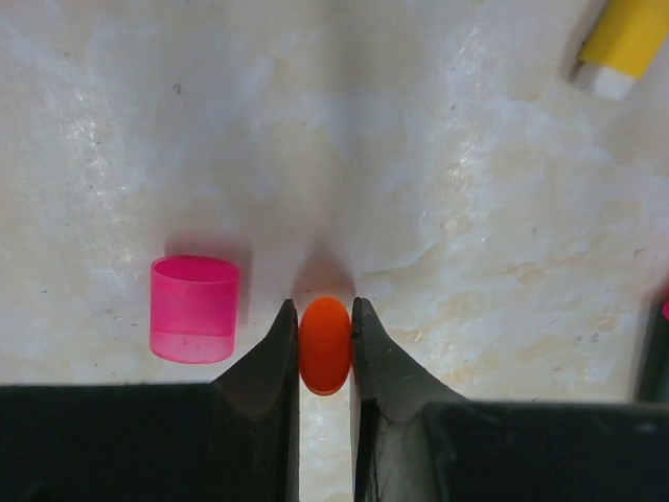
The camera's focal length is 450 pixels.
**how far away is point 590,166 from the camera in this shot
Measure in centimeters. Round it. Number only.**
14

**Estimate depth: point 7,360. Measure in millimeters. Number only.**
153

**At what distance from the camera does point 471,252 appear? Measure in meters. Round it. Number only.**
0.15

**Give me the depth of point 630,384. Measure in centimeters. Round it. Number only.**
19

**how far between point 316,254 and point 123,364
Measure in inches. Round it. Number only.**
3

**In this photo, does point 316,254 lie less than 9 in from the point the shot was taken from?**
yep

